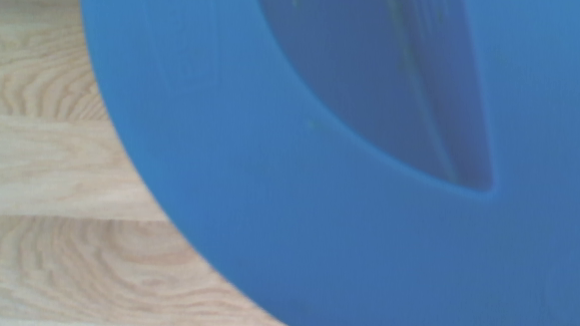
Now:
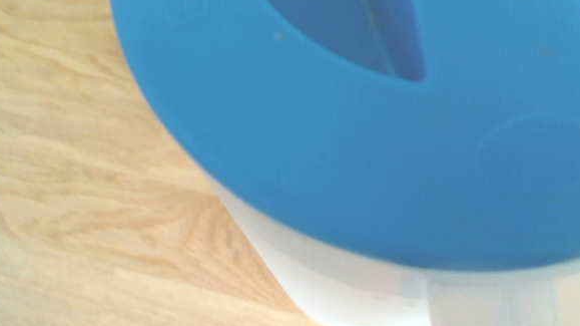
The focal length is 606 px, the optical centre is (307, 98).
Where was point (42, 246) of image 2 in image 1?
out of view
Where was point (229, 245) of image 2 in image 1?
[41, 264]
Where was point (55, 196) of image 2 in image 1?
out of view
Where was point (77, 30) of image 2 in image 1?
out of view
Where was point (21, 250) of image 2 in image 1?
out of view
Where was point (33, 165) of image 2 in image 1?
out of view
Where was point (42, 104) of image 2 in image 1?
out of view
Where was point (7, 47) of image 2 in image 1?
out of view
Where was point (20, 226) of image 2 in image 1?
out of view
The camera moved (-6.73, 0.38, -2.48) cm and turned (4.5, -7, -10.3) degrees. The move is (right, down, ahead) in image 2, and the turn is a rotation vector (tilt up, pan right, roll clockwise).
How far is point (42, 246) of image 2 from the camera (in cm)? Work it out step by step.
Match in image 1: out of view, so can't triangulate
Depth by eye: about 34.5 cm
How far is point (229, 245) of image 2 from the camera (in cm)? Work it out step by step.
Match in image 1: (41, 264)
Lens distortion: small
With the camera's turn undone = (41, 264) rotated by (-4.5, 7, 10.3) degrees = (92, 264)
Parallax in x = 92 - 229 = -137 px
Pixels from centre = 92 - 307 = -215 px
Depth = (focal length * move right - pixels from centre * move ahead) / parallax = (606 * (-6.73) - (-215) * (-2.48)) / (-137) = (-4078.38 - 533.2) / (-137) = -4611.58 / (-137) = 33.7 cm
